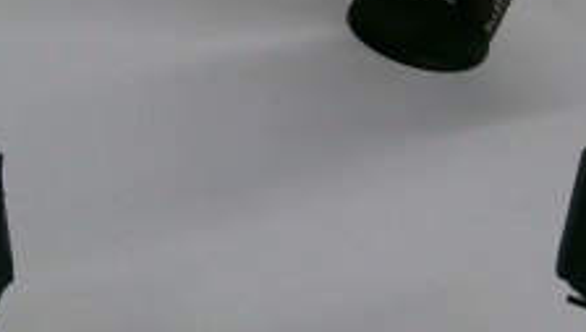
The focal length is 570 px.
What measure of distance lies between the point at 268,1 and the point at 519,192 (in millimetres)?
175

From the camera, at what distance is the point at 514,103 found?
305mm

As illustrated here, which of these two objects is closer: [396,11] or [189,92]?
[189,92]

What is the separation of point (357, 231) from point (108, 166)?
97mm

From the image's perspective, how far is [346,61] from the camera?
0.991ft

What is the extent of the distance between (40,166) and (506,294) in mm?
176

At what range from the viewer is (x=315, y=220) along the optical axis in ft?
0.70

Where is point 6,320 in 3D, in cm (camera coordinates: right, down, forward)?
(-8.4, 4.5, 15.9)

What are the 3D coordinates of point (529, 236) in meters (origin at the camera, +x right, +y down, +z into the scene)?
(0.093, 0.028, 0.233)

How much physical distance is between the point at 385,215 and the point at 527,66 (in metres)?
0.17

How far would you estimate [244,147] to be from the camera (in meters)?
0.24

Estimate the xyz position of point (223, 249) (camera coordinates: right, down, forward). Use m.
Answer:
(-0.024, 0.029, 0.195)

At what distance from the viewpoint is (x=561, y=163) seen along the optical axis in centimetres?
27.4

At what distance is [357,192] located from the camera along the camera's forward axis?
231mm

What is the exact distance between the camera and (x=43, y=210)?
0.19 metres

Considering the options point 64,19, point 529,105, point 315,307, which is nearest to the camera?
point 315,307

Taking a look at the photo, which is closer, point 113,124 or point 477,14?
point 113,124

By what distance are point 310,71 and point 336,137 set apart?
50 mm

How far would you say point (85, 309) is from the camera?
167 mm

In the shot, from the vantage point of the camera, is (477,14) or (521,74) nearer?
(477,14)

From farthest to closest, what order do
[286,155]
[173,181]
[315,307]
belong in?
[286,155] → [173,181] → [315,307]

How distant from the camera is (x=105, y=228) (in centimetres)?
19.1

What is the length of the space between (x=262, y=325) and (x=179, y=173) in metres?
0.07
